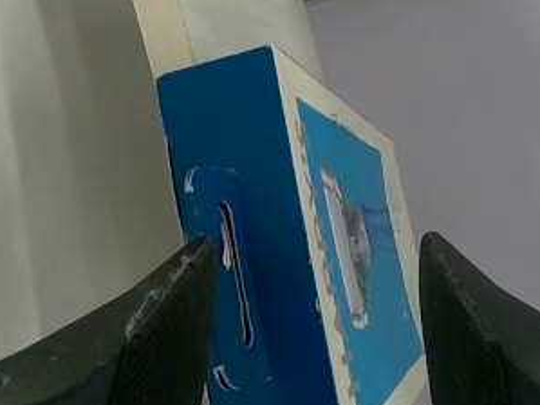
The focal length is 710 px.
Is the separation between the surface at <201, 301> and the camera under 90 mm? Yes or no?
No.
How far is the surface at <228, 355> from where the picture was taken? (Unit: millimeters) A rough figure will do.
174 mm.
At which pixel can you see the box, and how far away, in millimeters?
<289, 319>, 174 mm
